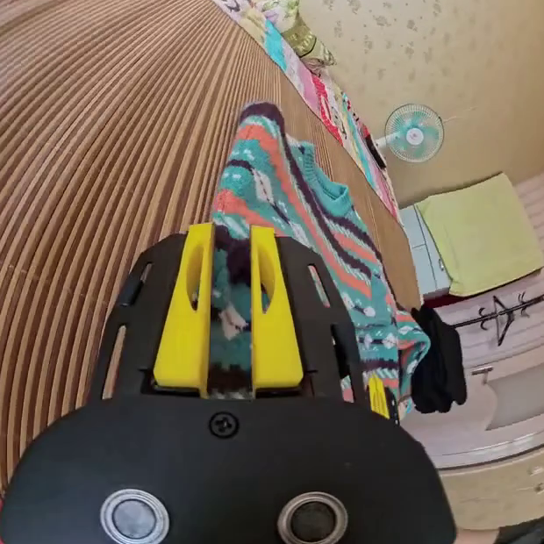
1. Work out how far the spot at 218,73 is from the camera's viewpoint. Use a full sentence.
The distance between the camera and the spot at 218,73 comes out to 380 millimeters.
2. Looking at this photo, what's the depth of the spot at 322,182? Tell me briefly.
The depth at the spot at 322,182 is 618 millimeters.
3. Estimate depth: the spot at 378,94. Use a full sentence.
From the look of it, the spot at 378,94 is 1506 millimeters from the camera.
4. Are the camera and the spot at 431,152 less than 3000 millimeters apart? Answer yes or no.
Yes.
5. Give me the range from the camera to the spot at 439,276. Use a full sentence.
The spot at 439,276 appears at a camera distance of 2233 millimeters.
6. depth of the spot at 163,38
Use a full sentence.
The estimated depth of the spot at 163,38 from the camera is 270 millimeters.
